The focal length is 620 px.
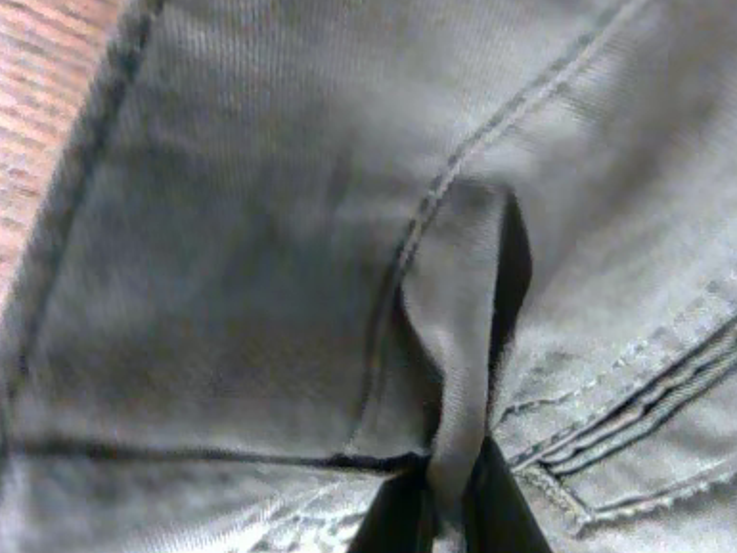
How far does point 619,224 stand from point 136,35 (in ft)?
0.210

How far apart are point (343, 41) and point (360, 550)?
55mm

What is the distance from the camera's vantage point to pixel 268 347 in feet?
0.293

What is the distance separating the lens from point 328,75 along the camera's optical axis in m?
0.072

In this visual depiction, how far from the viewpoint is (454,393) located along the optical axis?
0.090 m

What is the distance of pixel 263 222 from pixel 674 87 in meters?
0.056

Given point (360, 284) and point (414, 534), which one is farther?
point (360, 284)

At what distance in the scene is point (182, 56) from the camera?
0.232 feet

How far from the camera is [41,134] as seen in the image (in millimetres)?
78

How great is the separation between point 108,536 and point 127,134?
62mm

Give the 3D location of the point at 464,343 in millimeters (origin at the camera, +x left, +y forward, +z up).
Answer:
(-14, 87, -9)

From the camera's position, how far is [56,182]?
3.11 inches

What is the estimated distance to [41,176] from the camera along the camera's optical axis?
3.15 inches

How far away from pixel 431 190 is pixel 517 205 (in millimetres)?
12

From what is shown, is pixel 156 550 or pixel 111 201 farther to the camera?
pixel 156 550

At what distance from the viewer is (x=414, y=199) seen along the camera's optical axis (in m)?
0.083

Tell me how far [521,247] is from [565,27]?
0.029 m

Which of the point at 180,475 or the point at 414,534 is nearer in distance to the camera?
the point at 414,534

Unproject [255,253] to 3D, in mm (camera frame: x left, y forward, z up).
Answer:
(14, 84, 3)

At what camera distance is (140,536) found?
0.102 meters

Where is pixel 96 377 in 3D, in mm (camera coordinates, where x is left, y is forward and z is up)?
(36, 89, -13)
